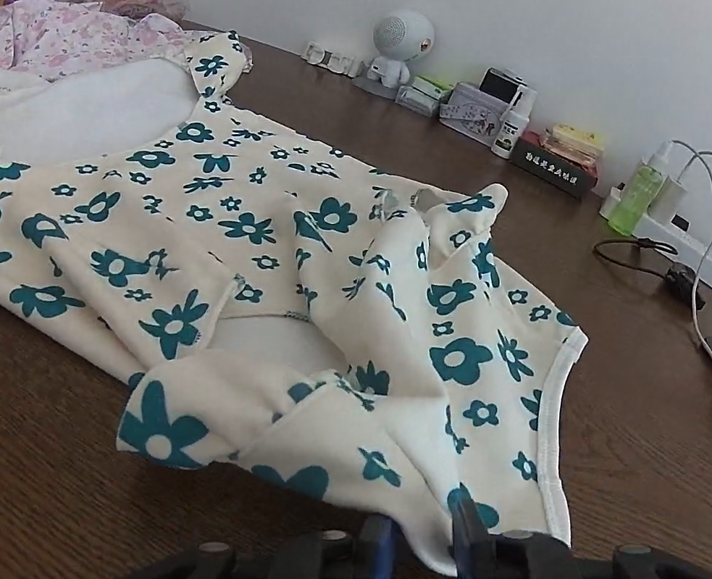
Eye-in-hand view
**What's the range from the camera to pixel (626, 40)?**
60.8cm

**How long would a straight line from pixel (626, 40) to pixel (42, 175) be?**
67.8cm

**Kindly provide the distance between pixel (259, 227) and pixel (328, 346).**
10.0cm

